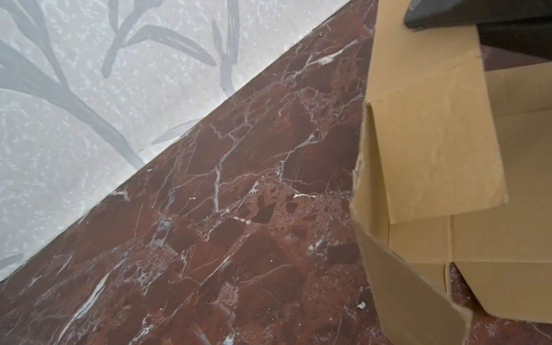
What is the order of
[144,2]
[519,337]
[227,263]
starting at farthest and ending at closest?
[144,2], [227,263], [519,337]

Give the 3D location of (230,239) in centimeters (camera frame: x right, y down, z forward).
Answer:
(-5.0, 7.2, 35.3)

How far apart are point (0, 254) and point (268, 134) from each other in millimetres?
497

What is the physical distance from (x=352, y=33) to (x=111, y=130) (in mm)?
417

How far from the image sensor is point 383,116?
14.1cm

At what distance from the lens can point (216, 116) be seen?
21.30 inches

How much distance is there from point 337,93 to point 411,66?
29.3cm

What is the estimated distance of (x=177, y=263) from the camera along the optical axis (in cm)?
36.7

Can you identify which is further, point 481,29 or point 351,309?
point 351,309

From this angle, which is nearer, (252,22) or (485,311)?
(485,311)

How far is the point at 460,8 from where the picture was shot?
0.427 feet

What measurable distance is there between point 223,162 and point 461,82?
360 millimetres

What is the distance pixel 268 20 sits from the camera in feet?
1.898

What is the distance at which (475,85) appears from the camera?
0.394 feet

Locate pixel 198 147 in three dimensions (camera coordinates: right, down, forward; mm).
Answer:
(-118, -34, 505)

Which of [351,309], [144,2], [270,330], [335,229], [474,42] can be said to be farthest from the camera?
[144,2]

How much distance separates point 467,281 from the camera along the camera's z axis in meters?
0.212

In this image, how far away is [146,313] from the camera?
1.117 feet

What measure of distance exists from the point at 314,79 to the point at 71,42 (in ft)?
1.133

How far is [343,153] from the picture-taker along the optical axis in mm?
356

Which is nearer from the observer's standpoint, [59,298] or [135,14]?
[59,298]

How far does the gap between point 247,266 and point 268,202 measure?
0.246ft

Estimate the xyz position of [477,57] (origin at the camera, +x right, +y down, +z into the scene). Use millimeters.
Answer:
(78, -41, 121)
